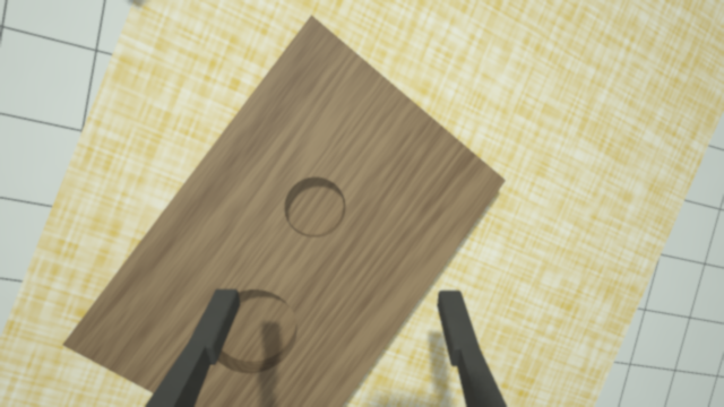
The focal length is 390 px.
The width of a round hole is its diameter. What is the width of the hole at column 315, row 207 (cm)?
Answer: roughly 3.1 cm
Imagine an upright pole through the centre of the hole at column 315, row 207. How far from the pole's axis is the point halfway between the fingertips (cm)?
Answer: roughly 3.1 cm
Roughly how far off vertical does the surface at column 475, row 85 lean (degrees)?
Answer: roughly 90°
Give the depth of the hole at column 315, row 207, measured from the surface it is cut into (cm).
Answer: roughly 0.8 cm
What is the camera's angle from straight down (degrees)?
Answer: roughly 13°
